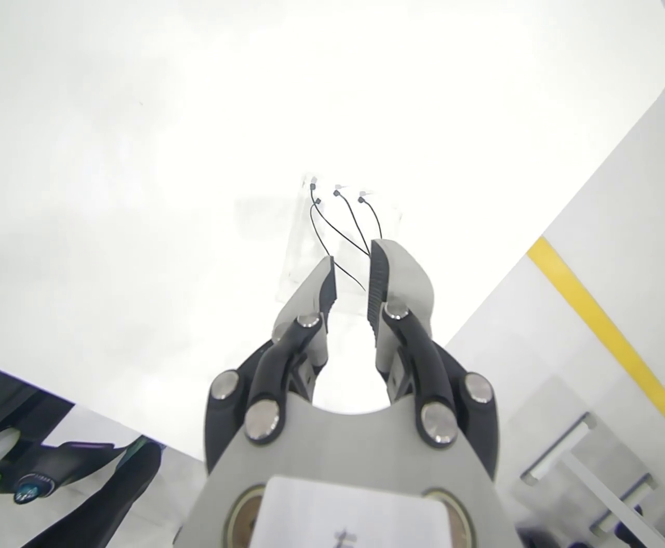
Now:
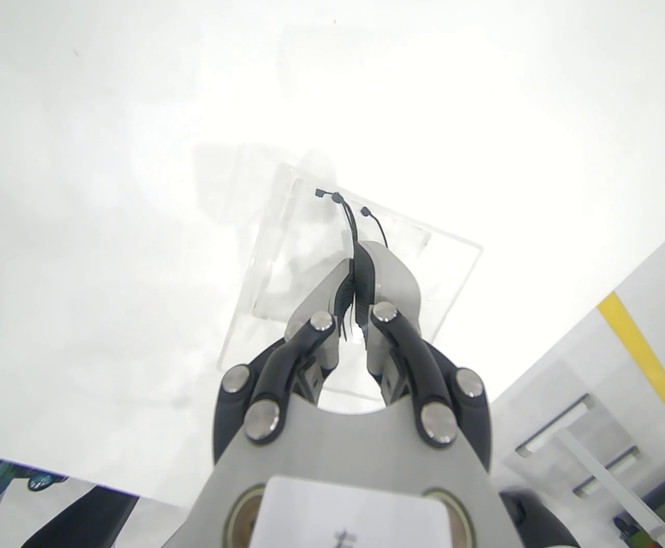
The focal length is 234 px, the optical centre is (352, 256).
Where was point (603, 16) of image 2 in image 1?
[466, 71]
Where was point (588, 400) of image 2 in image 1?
[589, 420]
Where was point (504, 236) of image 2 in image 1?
[421, 214]
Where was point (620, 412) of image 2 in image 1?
[625, 432]
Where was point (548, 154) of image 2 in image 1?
[443, 158]
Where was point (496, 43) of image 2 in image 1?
[396, 90]
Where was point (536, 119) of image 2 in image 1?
[430, 135]
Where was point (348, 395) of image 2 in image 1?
hidden
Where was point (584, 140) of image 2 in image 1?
[467, 149]
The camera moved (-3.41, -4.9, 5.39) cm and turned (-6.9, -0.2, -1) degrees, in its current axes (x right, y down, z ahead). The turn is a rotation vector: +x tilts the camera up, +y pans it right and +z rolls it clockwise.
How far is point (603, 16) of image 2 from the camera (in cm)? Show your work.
In image 1: (466, 71)
Lens distortion: too large to triangulate
Depth by eye: about 12.1 cm
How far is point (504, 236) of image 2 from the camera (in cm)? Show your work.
In image 1: (421, 214)
Lens distortion: small
Corrected for the turn = (421, 214) rotated by (6.9, 0.2, 1) degrees = (425, 185)
Parallax in x = 425 - 504 = -79 px
Pixels from centre = 425 - 352 = 73 px
Depth = (focal length * move right - pixels from centre * move ahead) / parallax = (234 * (-3.41) - 73 * 5.39) / (-79) = (-797.94 - 393.47) / (-79) = -1191.41 / (-79) = 15.1 cm
